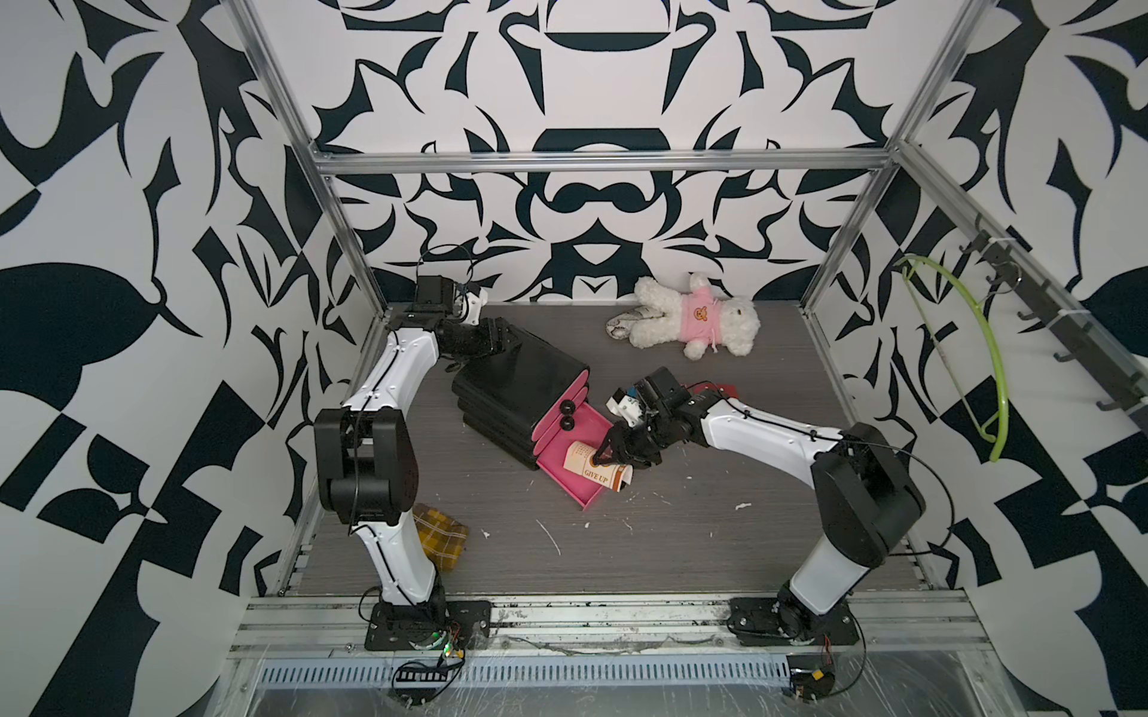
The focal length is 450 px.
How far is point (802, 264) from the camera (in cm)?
117.8
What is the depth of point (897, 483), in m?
0.488
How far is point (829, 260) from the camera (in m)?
1.146
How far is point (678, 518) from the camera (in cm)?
87.4
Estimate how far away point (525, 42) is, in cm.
79.1
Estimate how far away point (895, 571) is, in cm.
82.4
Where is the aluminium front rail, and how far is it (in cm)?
(317, 624), 76.9 cm
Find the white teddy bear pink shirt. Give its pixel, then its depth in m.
(697, 319), 1.088 m
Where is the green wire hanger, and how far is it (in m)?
(1004, 429), 0.671 m
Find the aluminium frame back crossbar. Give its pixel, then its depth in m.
(420, 159), 0.945 m
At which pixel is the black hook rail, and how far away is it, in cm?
(1089, 348), 55.8 cm
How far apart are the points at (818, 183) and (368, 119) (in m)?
0.958
